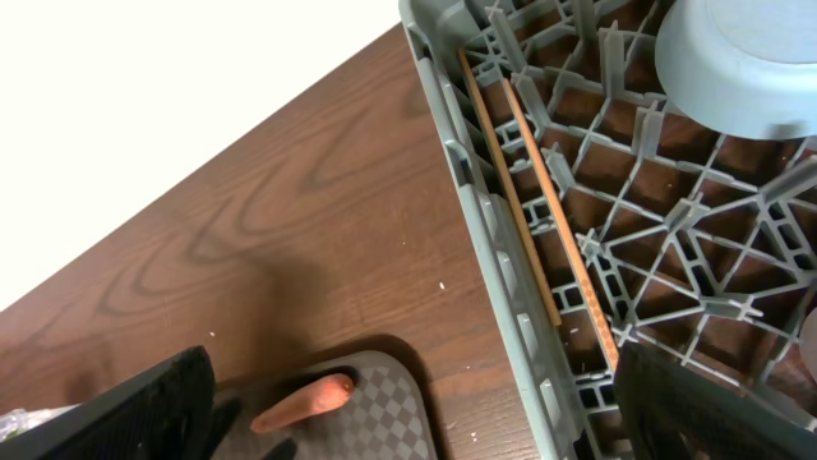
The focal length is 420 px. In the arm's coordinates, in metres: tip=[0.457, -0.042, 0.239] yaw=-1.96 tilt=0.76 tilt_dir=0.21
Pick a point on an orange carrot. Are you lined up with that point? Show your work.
Orange carrot: pixel (324, 395)
Going straight down, the gripper lands at: (547, 331)
Gap right in the picture ≈ -0.193 m
Gap up in the picture ≈ -0.064 m
Picture right, in the arm's axes = (cos(yaw), sin(yaw)) = (cos(-1.96), sin(-1.96)) = (-0.379, -0.925)
Picture up, in the arm's axes = (-sin(yaw), cos(yaw)) = (0.925, -0.379)
Move = gap right * picture right + gap up * picture up = -0.193 * (-0.379, -0.925) + (-0.064) * (0.925, -0.379) = (0.014, 0.203) m
Target = tip + move = (0.457, -0.042) + (0.014, 0.203) = (0.471, 0.161) m
Distance to move = sqrt(0.014^2 + 0.203^2) = 0.203 m
Lined up (within 0.02 m)? 0.203 >= 0.02, so no
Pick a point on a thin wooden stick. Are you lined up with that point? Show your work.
Thin wooden stick: pixel (487, 123)
Going straight down, the gripper lands at: (547, 331)
Gap right in the picture ≈ -0.044 m
Gap up in the picture ≈ 0.160 m
Picture right, in the arm's axes = (cos(yaw), sin(yaw)) = (cos(-1.96), sin(-1.96)) = (-0.379, -0.925)
Picture up, in the arm's axes = (-sin(yaw), cos(yaw)) = (0.925, -0.379)
Move = gap right * picture right + gap up * picture up = -0.044 * (-0.379, -0.925) + 0.160 * (0.925, -0.379) = (0.165, -0.020) m
Target = tip + move = (0.457, -0.042) + (0.165, -0.020) = (0.622, -0.062) m
Distance to move = sqrt(0.165^2 + (-0.020)^2) = 0.166 m
Lined up (within 0.02 m)? 0.166 >= 0.02, so no
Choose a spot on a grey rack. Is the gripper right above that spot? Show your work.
Grey rack: pixel (605, 37)
Going straight down, the gripper lands at: (547, 331)
Gap right in the picture ≈ 0.048 m
Gap up in the picture ≈ 0.169 m
Picture right, in the arm's axes = (cos(yaw), sin(yaw)) = (cos(-1.96), sin(-1.96)) = (-0.379, -0.925)
Picture up, in the arm's axes = (-sin(yaw), cos(yaw)) = (0.925, -0.379)
Move = gap right * picture right + gap up * picture up = 0.048 * (-0.379, -0.925) + 0.169 * (0.925, -0.379) = (0.138, -0.108) m
Target = tip + move = (0.457, -0.042) + (0.138, -0.108) = (0.595, -0.150) m
Distance to move = sqrt(0.138^2 + (-0.108)^2) = 0.175 m
Lined up (within 0.02 m)? 0.175 >= 0.02, so no
